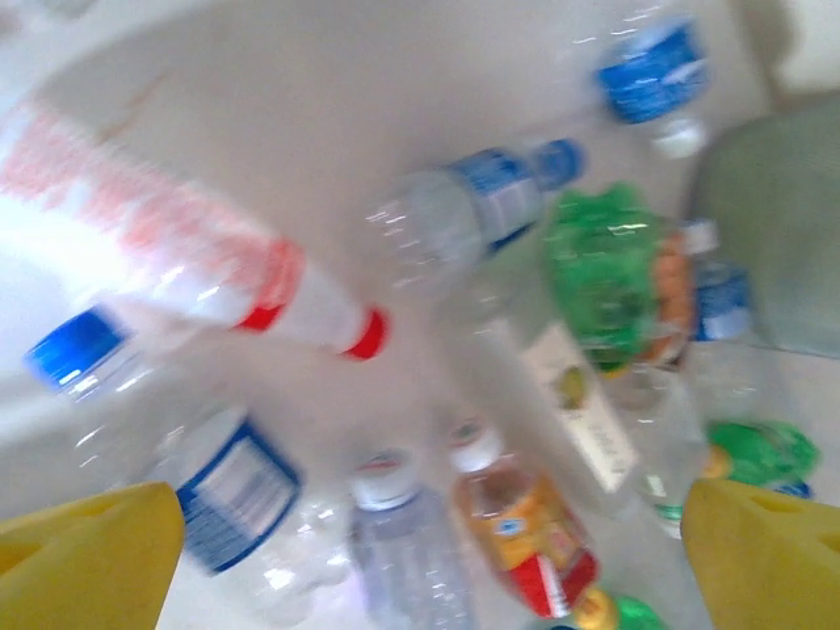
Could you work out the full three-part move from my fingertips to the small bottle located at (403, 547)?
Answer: Approximately 11 millimetres left, 146 millimetres down and 113 millimetres forward.
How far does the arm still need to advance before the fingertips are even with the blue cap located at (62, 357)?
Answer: Approx. 90 millimetres.
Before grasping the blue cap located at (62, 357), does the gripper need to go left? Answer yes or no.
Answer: yes
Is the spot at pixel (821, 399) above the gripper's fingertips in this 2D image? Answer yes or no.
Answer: Yes.
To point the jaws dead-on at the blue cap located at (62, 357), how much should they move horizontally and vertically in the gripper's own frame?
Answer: To line the gripper up with the blue cap located at (62, 357) in its own frame, it should move 132 millimetres left and 23 millimetres down.
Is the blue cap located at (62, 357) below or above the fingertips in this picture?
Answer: The blue cap located at (62, 357) appears above the fingertips in the picture.
